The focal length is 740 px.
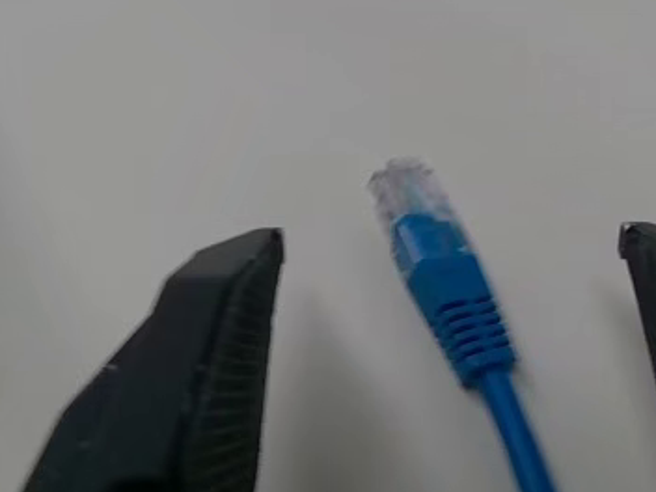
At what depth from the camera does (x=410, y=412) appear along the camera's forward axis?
118 mm

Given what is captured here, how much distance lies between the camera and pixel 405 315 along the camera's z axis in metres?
0.13

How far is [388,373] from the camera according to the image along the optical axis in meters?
0.12

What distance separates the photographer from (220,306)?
0.247 ft

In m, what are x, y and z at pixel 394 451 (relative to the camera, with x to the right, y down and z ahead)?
(0.010, 0.031, 0.114)

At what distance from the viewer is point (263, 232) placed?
0.10 metres

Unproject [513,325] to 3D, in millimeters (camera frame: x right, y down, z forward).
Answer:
(32, 13, 125)

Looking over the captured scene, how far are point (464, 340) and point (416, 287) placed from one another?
0.01 meters

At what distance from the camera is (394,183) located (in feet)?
0.45

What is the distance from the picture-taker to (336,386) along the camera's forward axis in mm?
122

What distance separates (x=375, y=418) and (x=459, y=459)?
0.047 feet

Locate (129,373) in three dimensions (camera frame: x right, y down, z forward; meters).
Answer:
(-0.018, 0.011, 0.068)

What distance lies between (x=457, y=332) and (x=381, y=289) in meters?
0.02

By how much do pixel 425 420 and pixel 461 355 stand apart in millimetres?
12

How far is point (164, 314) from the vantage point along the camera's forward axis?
0.245ft

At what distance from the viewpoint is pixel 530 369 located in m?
0.12

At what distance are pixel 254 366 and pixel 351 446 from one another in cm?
3.7
